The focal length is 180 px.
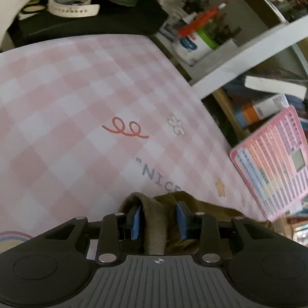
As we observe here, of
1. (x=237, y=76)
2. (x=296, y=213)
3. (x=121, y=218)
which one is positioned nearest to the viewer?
(x=121, y=218)

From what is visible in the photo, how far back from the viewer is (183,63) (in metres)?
0.42

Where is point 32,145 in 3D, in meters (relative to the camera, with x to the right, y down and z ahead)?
(-0.105, -0.009, 0.127)

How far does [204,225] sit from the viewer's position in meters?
0.08

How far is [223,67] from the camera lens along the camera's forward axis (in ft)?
1.08

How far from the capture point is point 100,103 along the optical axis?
0.20 m

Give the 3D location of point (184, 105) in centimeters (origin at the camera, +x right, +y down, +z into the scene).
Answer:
(5.8, -9.5, 32.9)

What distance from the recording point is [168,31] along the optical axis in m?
0.41

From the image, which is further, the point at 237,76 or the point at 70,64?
the point at 237,76

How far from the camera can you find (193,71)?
0.42 m

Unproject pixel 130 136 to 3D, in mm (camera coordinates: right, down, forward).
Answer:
(-28, -20, 206)

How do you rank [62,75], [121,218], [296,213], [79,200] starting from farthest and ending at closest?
[296,213] → [62,75] → [79,200] → [121,218]

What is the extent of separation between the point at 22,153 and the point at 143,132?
0.14m

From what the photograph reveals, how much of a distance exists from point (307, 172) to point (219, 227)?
0.51 meters

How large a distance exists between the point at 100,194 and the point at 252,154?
0.35 metres

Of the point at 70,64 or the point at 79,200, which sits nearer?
the point at 79,200

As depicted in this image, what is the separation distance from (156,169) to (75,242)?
15.4 centimetres

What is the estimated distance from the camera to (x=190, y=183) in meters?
0.25

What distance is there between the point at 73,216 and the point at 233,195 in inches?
11.96

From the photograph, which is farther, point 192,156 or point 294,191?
point 294,191

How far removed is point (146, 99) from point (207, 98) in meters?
0.25

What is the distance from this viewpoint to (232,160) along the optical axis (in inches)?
14.89

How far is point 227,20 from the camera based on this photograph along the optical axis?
43.1cm
